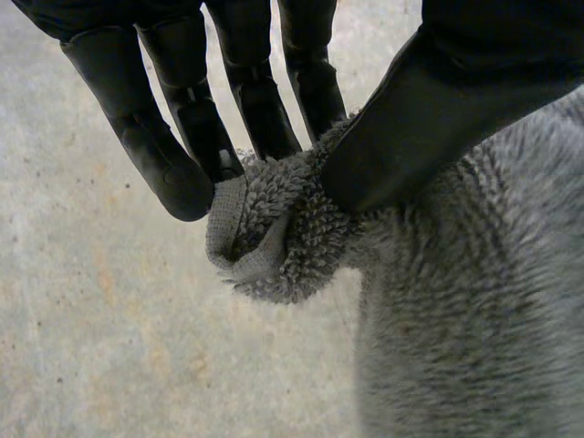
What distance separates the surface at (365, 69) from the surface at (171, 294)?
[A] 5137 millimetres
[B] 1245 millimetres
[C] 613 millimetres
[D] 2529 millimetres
[C] 613 millimetres
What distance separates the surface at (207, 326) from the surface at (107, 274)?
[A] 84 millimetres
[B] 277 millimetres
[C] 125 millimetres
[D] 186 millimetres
[D] 186 millimetres
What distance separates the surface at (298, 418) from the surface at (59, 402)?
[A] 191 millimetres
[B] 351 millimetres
[B] 351 millimetres
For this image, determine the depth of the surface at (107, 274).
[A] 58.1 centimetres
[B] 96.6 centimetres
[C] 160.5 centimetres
[A] 58.1 centimetres
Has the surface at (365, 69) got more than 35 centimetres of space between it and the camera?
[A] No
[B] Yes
[B] Yes
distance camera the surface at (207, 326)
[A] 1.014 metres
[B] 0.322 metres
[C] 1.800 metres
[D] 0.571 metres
[D] 0.571 metres
